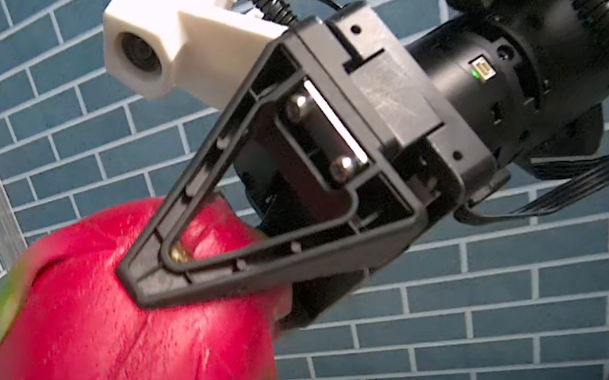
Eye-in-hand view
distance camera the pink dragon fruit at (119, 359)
0.125 meters
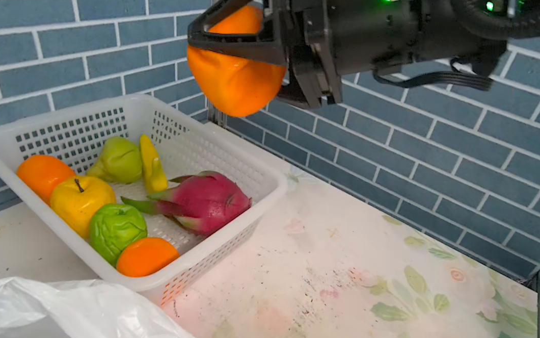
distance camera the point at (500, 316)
0.478 meters
